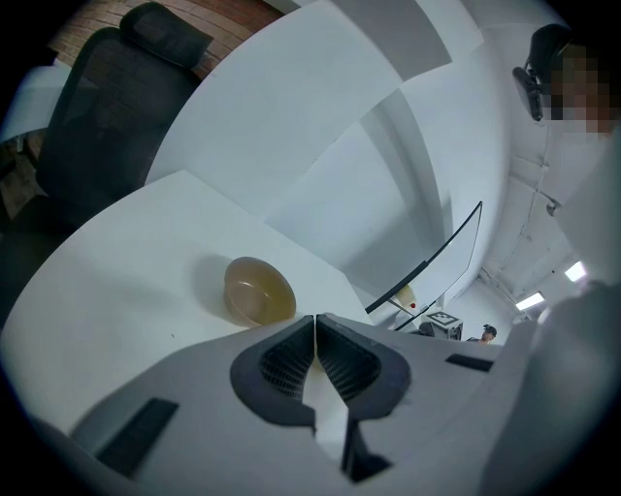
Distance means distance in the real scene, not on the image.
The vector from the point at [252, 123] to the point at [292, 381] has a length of 49.8cm.
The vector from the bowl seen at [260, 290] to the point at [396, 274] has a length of 135.5cm.
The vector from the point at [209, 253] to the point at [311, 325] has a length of 21.0cm.
